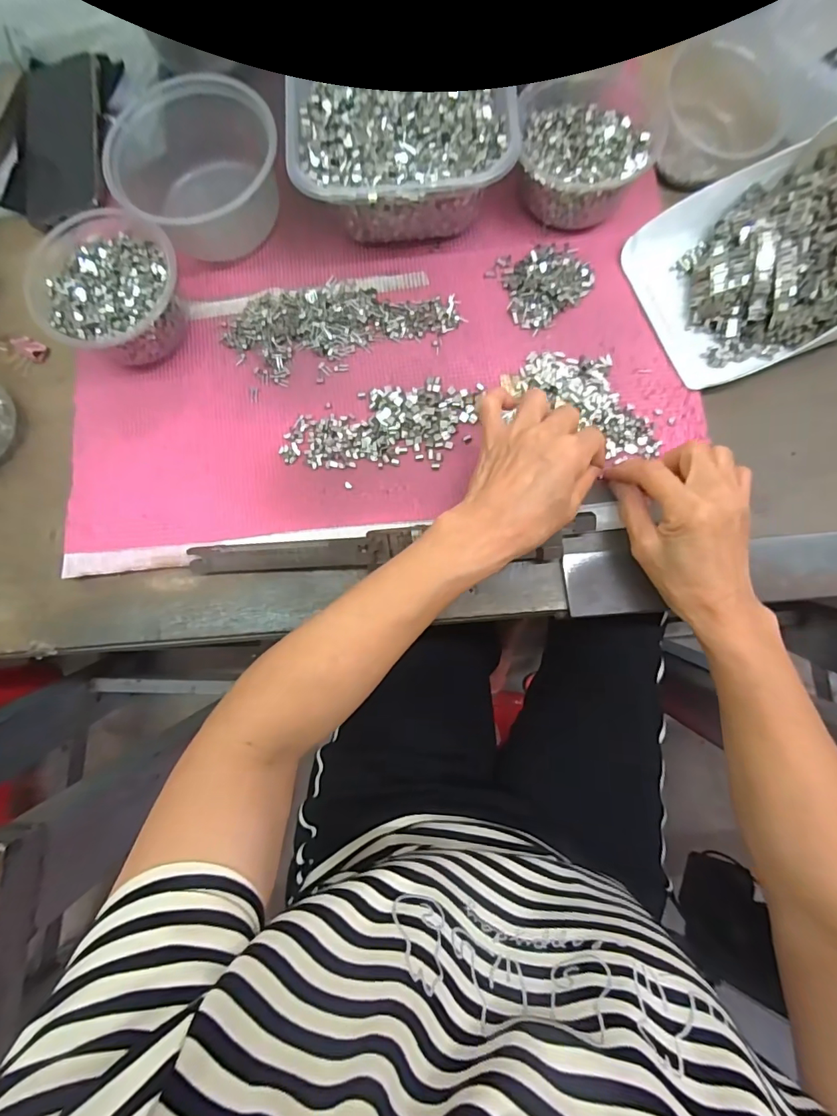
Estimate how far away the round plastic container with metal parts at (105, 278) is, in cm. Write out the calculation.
Edges: (23, 285), (178, 285)
Physical span ≈ 12.9 cm
Apparent span = 178 - 23 = 155 px
Focal length ≈ 480 px
Distance = focal length · physical span / apparent span = 480 · 12.9 / 155 = 39.9 cm
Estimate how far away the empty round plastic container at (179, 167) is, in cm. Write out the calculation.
Edges: (197, 73), (198, 260)
Physical span ≈ 16.0 cm
Apparent span = √((198 - 197)² + (260 - 73)²) = 187 px
Distance = focal length · physical span / apparent span = 480 · 16.0 / 187 = 41.1 cm
